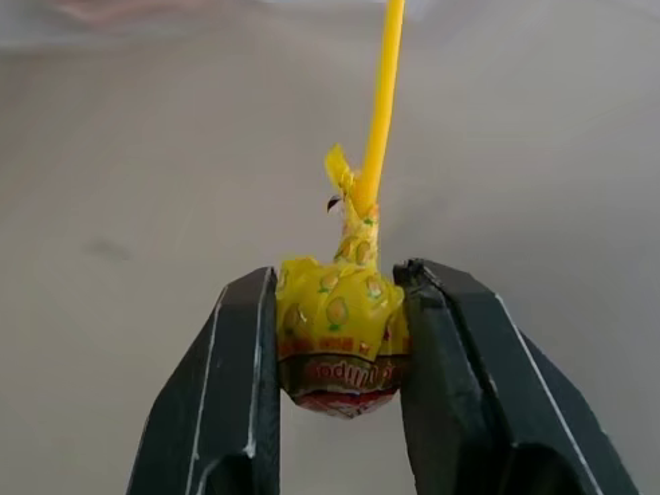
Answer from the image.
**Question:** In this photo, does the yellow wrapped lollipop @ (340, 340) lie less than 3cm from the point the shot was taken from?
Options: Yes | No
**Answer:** No

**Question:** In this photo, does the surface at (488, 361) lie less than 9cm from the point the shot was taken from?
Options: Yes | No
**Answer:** Yes

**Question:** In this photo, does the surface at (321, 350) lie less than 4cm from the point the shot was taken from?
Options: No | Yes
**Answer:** No

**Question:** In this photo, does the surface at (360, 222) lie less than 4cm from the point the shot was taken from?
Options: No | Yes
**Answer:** No

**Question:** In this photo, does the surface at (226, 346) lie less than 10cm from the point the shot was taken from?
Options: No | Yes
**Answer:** Yes

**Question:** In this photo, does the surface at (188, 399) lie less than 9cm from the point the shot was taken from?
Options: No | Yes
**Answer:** Yes

